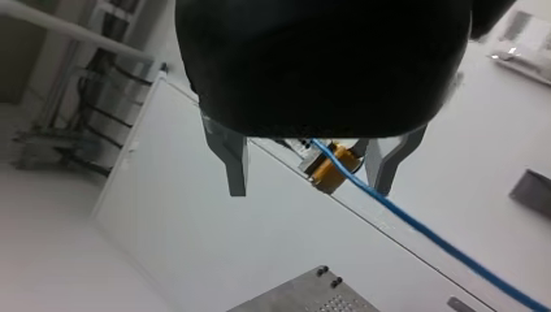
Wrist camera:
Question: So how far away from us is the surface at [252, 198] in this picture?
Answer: Roughly 131 centimeters

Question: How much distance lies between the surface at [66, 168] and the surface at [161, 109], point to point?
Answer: Roughly 79 centimeters

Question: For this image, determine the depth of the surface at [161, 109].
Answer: Roughly 149 centimeters

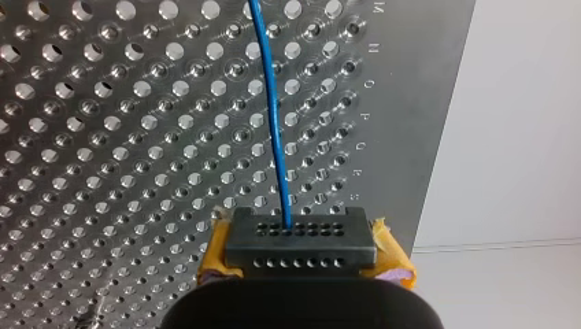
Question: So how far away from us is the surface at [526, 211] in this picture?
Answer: Roughly 121 centimeters

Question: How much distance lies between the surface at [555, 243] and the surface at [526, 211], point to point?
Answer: Roughly 19 centimeters

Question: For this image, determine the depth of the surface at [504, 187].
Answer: Roughly 115 centimeters

